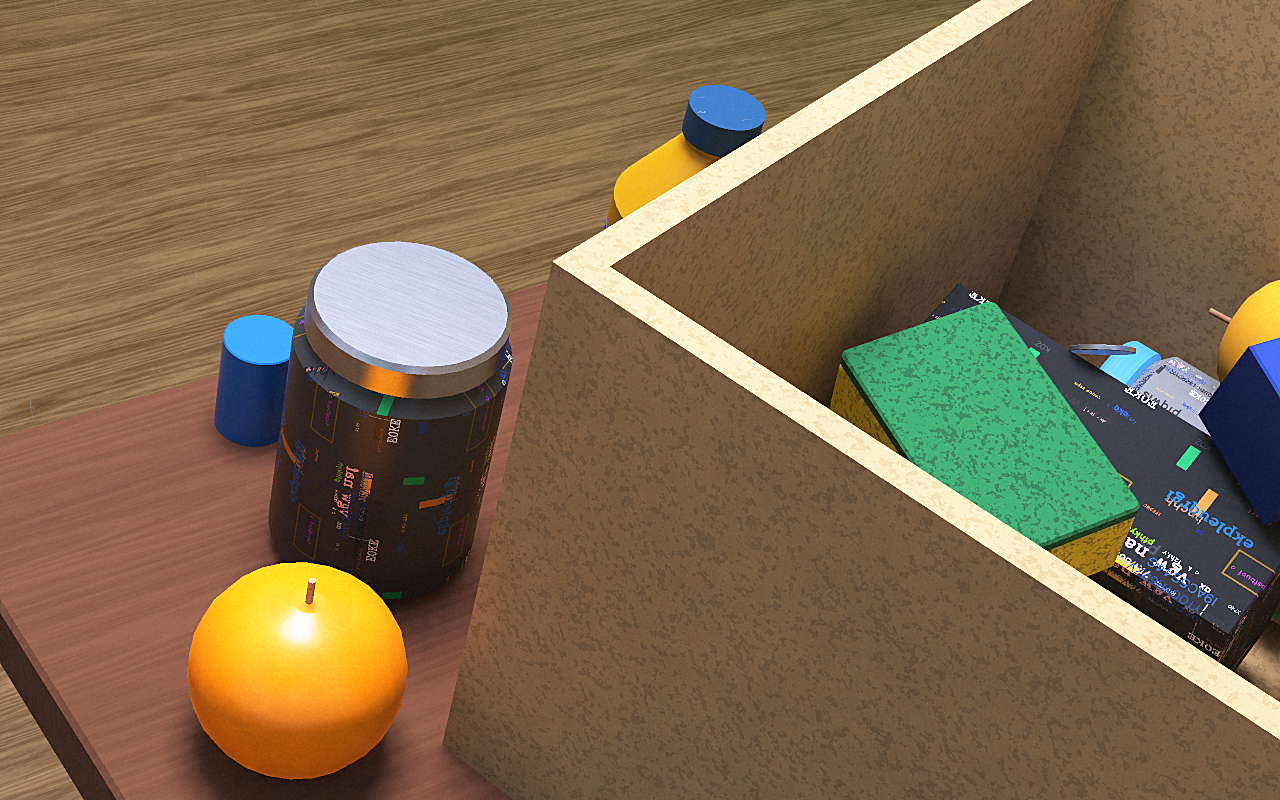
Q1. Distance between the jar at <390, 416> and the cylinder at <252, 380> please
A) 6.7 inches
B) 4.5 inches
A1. B)

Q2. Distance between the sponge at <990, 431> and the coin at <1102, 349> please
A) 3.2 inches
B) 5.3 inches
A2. A)

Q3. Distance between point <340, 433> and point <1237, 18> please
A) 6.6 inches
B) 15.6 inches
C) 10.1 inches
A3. B)

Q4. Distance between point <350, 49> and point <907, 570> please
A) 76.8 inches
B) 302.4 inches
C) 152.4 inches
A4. A)

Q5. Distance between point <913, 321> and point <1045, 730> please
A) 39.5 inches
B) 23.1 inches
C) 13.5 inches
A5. C)

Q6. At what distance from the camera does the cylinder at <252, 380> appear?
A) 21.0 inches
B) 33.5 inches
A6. B)

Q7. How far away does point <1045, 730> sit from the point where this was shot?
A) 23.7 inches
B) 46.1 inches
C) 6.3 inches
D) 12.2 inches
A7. A)

